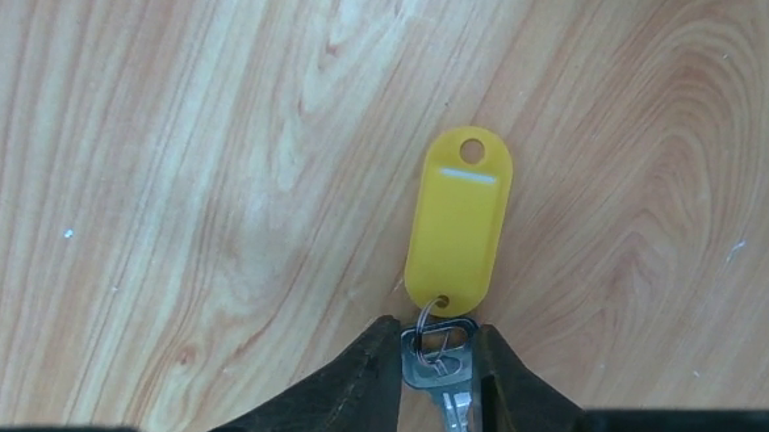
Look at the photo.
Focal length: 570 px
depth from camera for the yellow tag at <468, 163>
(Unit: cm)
About 13.7 centimetres.
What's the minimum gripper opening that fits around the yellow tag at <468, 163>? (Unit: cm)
About 2.1 centimetres.
